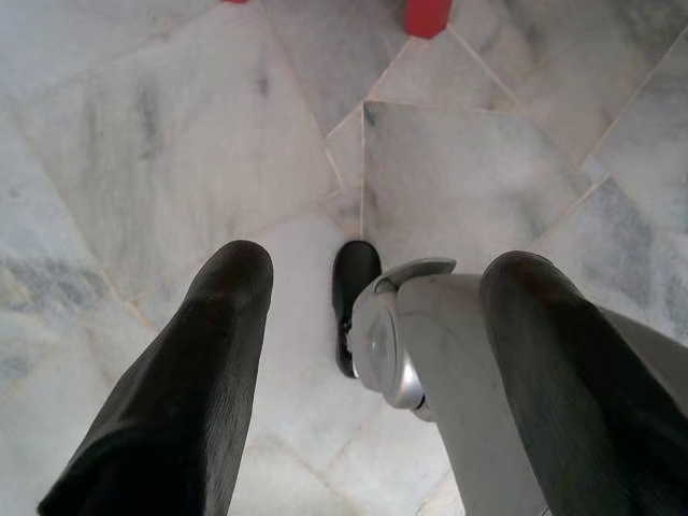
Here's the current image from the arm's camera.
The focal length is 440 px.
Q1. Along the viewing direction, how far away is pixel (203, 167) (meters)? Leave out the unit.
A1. 0.630

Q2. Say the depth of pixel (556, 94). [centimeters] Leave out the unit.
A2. 64.8

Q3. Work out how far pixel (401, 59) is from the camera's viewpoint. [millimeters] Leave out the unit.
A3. 634

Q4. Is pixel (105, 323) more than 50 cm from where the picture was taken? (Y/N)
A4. Y

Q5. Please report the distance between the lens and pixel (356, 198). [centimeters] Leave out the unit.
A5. 63.9

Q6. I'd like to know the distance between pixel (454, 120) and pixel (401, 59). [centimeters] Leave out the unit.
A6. 11.7

